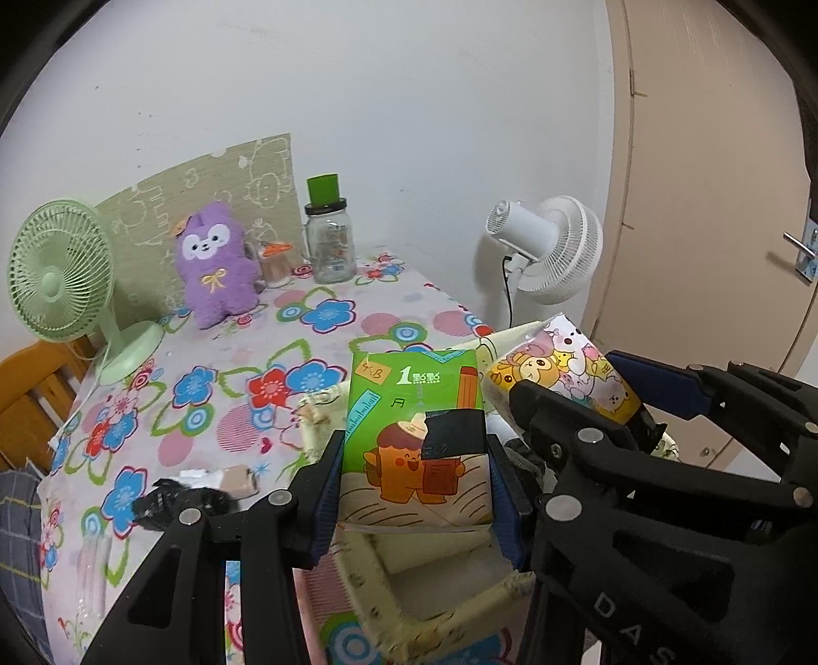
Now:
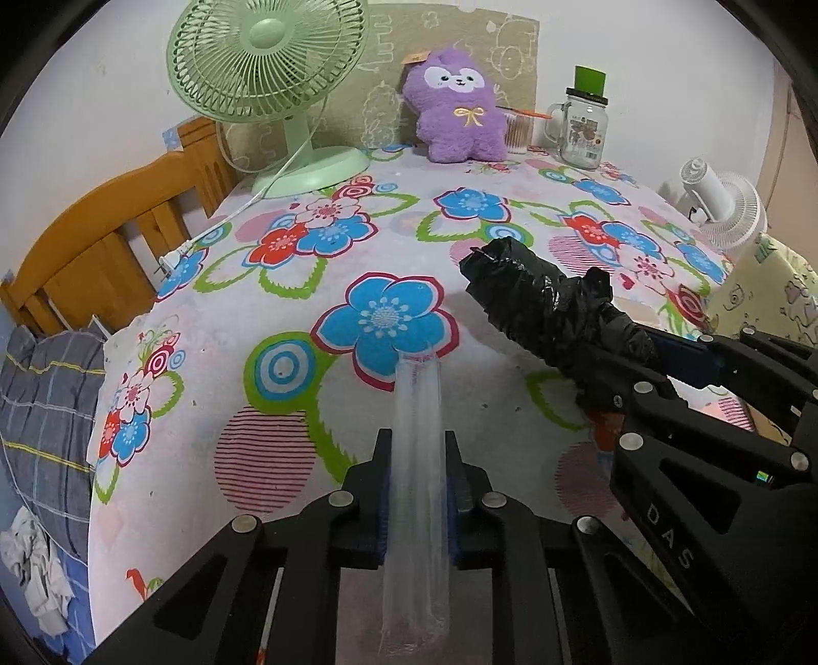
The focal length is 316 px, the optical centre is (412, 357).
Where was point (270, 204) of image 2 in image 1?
[101, 393]
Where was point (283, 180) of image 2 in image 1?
[107, 369]
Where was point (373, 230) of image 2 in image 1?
[136, 426]
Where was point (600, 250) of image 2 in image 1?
[262, 413]
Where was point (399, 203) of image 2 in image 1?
[156, 394]
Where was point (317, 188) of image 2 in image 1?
[126, 375]
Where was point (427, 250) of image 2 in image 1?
[151, 444]
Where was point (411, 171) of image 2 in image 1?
[179, 348]
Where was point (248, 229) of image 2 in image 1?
[87, 421]
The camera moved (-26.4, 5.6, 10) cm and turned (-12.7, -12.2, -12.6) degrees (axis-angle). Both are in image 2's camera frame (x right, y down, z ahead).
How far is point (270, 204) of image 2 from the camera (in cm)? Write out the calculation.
In image 1: (101, 393)
Lens distortion: too large to triangulate
Depth by eye: about 32.6 cm
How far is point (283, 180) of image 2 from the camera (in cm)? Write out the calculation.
In image 1: (107, 369)
Lens distortion: too large to triangulate
Depth by eye: about 33.3 cm
